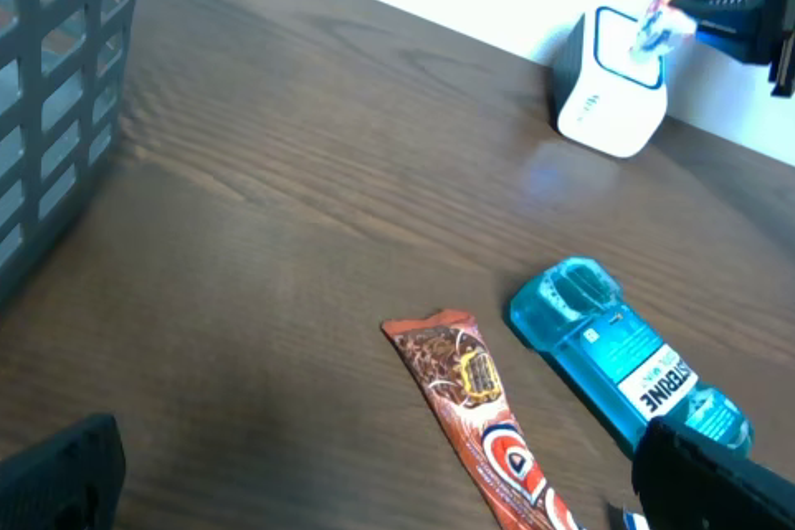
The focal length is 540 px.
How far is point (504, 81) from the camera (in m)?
0.530
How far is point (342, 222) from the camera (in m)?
0.325
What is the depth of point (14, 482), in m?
0.071
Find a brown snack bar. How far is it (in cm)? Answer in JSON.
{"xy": [440, 345], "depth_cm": 26.6}
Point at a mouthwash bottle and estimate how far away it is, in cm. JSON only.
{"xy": [638, 385], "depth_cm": 27.5}
